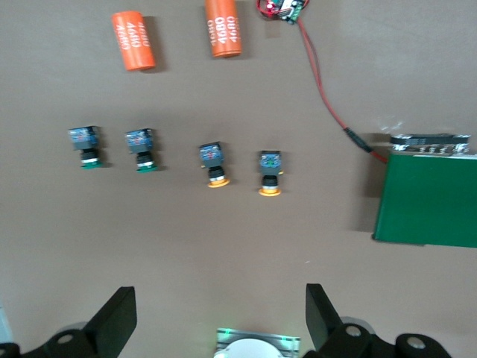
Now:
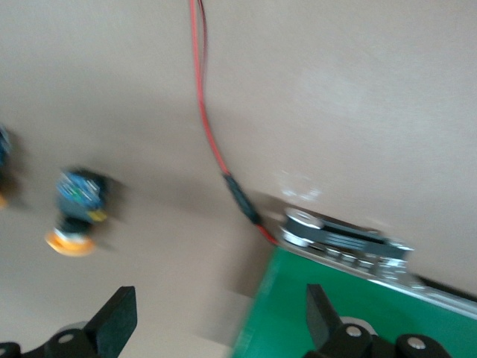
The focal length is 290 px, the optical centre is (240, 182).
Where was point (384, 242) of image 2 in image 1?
[453, 136]
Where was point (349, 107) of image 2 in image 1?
[409, 68]
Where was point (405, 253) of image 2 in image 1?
[467, 139]
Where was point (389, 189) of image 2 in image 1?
[447, 107]
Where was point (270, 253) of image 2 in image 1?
[381, 167]
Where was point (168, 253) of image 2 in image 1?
[321, 184]
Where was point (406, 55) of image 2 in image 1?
[437, 26]
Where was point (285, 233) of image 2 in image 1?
[393, 146]
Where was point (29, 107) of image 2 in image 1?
[230, 126]
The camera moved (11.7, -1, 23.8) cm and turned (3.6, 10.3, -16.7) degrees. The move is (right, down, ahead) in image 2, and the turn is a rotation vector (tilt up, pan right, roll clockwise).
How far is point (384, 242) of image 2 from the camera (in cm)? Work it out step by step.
Same point in image 1: (453, 136)
Lens distortion: small
Corrected for the turn = (453, 136) rotated by (-3.6, -10.3, 16.7) degrees = (383, 207)
Shift in y = 207 - 242 = -35 px
Pixels from centre = 207 - 182 = 25 px
Depth = (focal length · move down - pixels from centre · move ahead) / shift = (290 · (-1) - 25 · 23.8) / (-35) = (-290 - 595) / (-35) = -885 / (-35) = 25.3 cm
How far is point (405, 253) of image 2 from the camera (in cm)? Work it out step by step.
Same point in image 1: (467, 139)
Lens distortion: small
Corrected for the turn = (467, 139) rotated by (-3.6, -10.3, 16.7) degrees = (393, 213)
Shift in y = 213 - 253 = -40 px
Pixels from centre = 213 - 182 = 31 px
Depth = (focal length · move down - pixels from centre · move ahead) / shift = (290 · (-1) - 31 · 23.8) / (-40) = (-290 - 737.8) / (-40) = -1027.8 / (-40) = 25.7 cm
